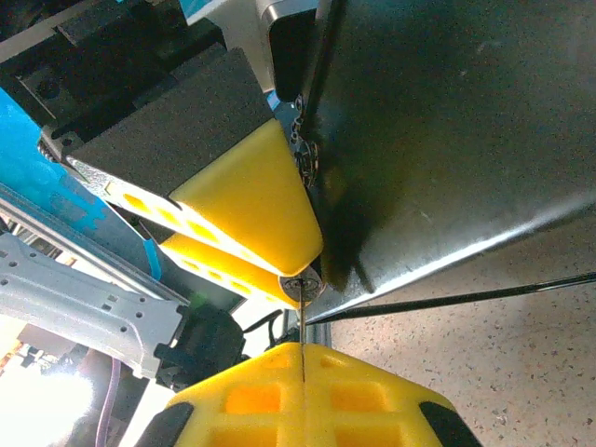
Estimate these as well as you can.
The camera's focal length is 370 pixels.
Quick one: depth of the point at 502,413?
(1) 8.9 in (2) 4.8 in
1
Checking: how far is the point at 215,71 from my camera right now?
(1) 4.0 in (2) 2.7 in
1
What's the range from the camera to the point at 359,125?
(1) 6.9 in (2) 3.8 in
2
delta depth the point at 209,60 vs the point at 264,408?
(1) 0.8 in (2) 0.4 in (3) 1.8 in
3
